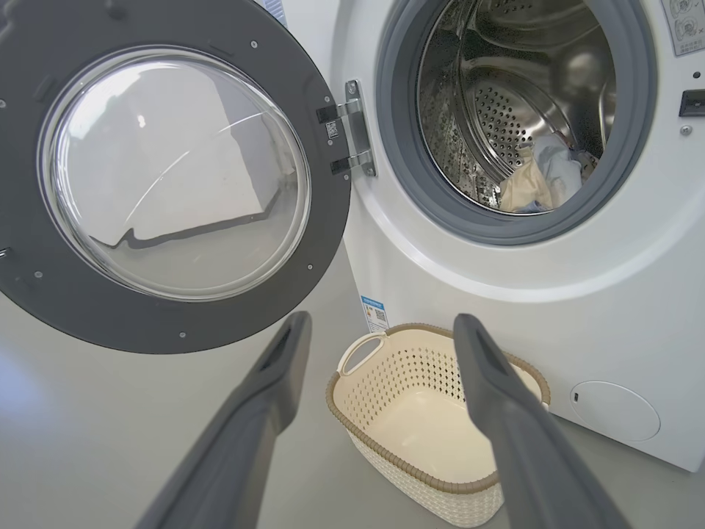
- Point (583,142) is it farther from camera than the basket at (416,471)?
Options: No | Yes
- Yes
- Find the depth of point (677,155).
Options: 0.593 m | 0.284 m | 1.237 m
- 0.284 m
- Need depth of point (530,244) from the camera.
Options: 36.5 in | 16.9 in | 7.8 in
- 16.9 in
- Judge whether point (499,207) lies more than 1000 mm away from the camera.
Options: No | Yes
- No
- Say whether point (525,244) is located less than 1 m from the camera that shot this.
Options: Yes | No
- Yes
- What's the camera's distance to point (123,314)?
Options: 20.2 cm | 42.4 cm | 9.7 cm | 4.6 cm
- 42.4 cm
